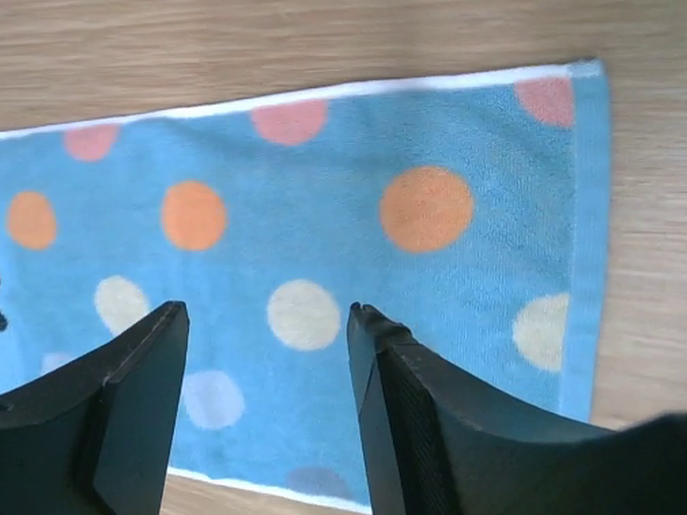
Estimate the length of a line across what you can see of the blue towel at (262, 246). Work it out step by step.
Physical size ≈ 25.4 cm
Edges: (242, 100), (297, 497)
Apparent size = √((297 − 242)² + (497 − 100)²) = 401 px
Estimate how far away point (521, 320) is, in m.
0.27
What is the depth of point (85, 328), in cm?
38.7
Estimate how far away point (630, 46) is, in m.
0.22
